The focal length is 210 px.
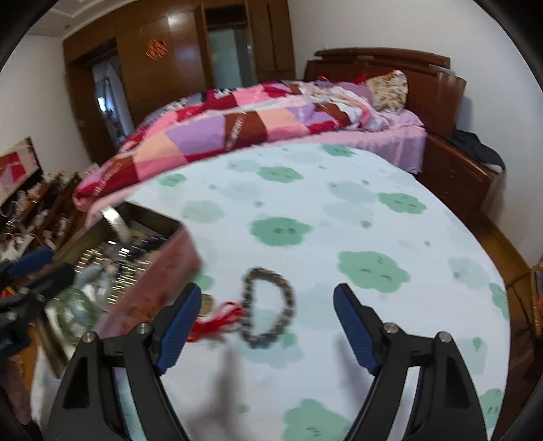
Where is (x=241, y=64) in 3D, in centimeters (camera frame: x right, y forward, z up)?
(-41.3, 278.0, 295.6)

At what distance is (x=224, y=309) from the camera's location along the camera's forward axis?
166mm

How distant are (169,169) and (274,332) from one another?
30.00 inches

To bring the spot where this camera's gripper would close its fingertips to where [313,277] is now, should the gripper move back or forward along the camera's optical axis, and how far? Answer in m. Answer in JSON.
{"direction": "forward", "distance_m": 0.050}

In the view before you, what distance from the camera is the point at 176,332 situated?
77mm

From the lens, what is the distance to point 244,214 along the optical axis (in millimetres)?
254

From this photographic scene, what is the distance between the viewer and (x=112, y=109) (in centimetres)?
287.9

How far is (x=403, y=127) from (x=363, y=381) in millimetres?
1376

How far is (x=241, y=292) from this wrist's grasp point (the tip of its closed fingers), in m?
0.057

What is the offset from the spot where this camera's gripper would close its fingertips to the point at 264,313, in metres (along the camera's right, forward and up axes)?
(-0.002, 0.031, -0.030)

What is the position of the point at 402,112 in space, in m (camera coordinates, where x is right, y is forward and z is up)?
(0.916, 0.988, 0.790)

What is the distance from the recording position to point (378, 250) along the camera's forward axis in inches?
7.36

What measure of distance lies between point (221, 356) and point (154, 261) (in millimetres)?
93

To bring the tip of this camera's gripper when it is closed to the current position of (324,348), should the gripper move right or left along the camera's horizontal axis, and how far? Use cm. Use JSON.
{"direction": "right", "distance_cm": 4.3}

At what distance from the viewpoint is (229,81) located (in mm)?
3045

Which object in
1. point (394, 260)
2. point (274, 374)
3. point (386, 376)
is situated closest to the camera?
point (386, 376)

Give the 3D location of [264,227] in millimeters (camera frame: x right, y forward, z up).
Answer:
(0, 234, 5)

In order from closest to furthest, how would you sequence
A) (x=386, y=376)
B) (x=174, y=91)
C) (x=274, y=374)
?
(x=386, y=376), (x=274, y=374), (x=174, y=91)

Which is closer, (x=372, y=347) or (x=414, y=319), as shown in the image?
(x=372, y=347)

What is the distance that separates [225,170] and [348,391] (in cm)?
34.4

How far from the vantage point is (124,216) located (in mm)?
249

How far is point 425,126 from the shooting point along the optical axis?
0.947m

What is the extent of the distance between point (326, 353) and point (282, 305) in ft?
0.180

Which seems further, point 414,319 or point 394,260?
point 394,260

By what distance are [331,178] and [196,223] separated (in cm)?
19.8

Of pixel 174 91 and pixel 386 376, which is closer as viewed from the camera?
pixel 386 376

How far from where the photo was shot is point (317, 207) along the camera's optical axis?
0.805 ft
